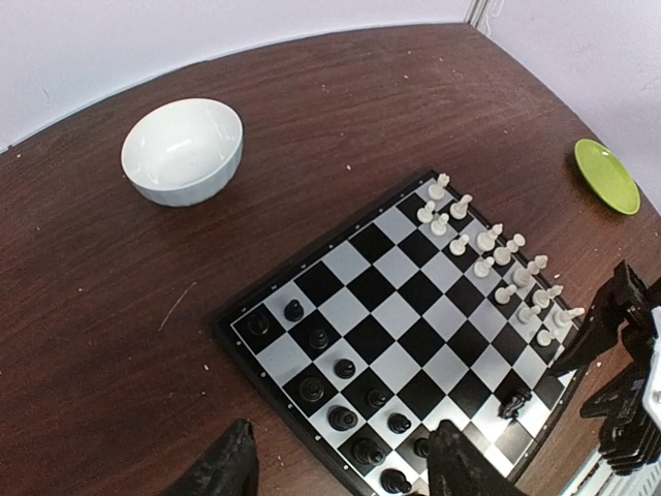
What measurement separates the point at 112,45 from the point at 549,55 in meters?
0.813

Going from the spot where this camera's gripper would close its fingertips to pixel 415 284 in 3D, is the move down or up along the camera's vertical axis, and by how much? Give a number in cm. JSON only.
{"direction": "up", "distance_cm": 3.0}

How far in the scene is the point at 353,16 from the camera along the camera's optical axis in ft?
1.772

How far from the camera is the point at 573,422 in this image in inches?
10.91

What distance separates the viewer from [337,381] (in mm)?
258

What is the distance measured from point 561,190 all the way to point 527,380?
0.292m

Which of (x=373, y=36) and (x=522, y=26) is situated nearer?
(x=373, y=36)

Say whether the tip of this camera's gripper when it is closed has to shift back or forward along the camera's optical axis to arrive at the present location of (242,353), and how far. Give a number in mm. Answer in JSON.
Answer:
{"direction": "forward", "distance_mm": 165}

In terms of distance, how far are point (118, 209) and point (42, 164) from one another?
167mm

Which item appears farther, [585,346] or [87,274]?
[87,274]

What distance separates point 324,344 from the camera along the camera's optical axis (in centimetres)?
26.7

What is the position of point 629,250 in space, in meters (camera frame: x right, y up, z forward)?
(0.433, 0.012, 0.398)

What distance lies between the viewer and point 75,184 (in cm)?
32.1

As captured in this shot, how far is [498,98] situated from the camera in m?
0.500

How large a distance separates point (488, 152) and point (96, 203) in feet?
1.597

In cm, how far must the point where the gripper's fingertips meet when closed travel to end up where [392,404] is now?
17.8

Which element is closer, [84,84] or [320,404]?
[320,404]

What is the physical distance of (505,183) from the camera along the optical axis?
0.406 m

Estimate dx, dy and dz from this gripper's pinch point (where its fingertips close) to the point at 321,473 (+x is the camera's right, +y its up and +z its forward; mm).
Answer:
(-16, -116, 145)

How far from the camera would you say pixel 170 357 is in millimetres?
262

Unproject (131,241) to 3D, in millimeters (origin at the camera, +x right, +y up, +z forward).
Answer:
(-206, 17, 302)

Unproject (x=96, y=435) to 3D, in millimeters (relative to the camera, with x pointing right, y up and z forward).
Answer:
(-206, -150, 219)

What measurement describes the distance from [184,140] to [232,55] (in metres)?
0.228

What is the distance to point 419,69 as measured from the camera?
498mm

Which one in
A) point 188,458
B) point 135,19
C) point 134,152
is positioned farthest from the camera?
point 135,19

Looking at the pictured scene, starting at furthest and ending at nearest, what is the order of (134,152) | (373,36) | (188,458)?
(373,36) > (134,152) > (188,458)
